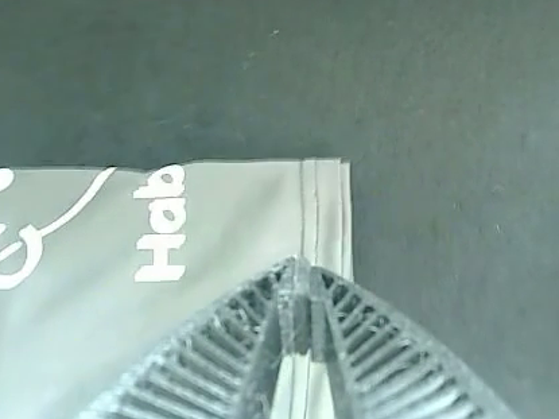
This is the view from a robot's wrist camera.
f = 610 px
camera to the spot at pixel 408,407 distance pls
(1) 0.090 m
(2) 0.165 m
(3) 0.303 m
1
Range to the spot at pixel 395,216?
(1) 0.284 m
(2) 0.838 m
(3) 0.488 m
(4) 0.166 m
1
Need depth of the spot at pixel 297,47 from the camera.
(1) 0.608 m
(2) 0.296 m
(3) 0.144 m
(4) 0.070 m
2
Depth to the spot at pixel 111,86, please.
(1) 0.674 m
(2) 0.309 m
(3) 0.142 m
2
Give me the range from the camera to the spot at pixel 317,256.
(1) 0.152 m
(2) 0.282 m
(3) 0.081 m
2
If I drew a straight line from the spot at pixel 297,47 to the spot at pixel 379,274, how long would it be?
(1) 0.623 m
(2) 0.116 m
(3) 0.203 m
(4) 0.356 m
2
Does the spot at pixel 237,259 sit beyond the 0.39 m mark from the camera?
(1) Yes
(2) No
2
Between the spot at pixel 317,256 and the spot at pixel 408,407, what's the distance?
(1) 0.192 m
(2) 0.099 m
1
